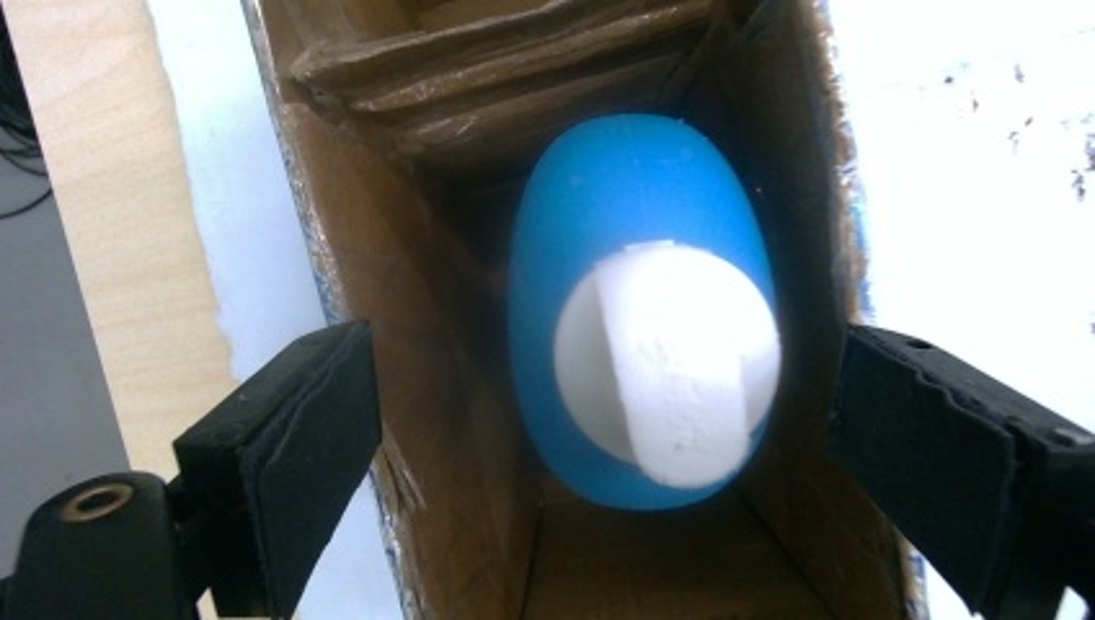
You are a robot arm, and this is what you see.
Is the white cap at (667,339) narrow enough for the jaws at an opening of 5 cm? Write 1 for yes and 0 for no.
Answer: 1
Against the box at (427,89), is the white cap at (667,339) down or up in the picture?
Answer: down
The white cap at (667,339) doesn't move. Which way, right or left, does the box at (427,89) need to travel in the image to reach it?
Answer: right
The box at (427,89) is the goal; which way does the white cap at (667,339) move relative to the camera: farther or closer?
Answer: farther
